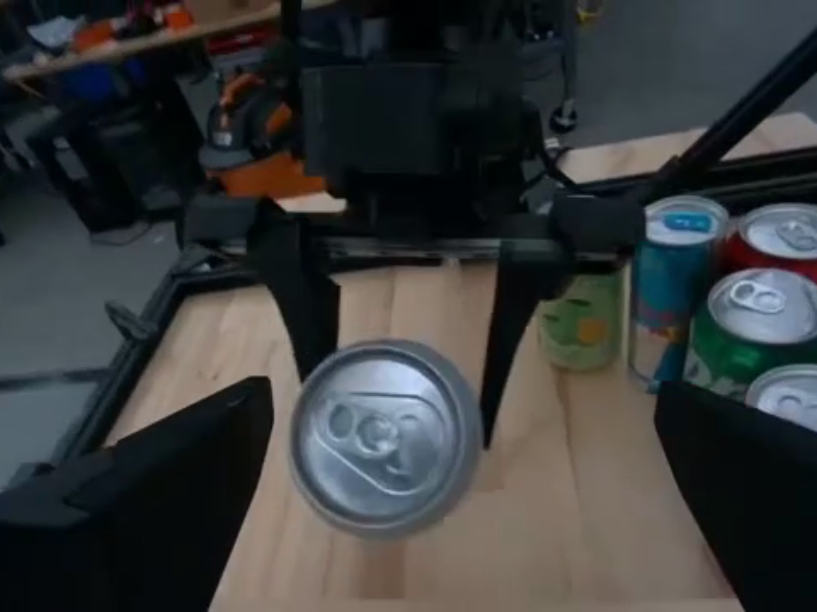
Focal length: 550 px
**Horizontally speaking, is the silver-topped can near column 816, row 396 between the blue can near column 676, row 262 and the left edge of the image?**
no

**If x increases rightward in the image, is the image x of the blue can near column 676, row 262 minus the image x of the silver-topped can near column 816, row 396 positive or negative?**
negative

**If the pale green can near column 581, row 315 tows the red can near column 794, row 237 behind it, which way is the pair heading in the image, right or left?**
left

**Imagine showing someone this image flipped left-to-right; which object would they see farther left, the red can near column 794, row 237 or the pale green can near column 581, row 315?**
the red can

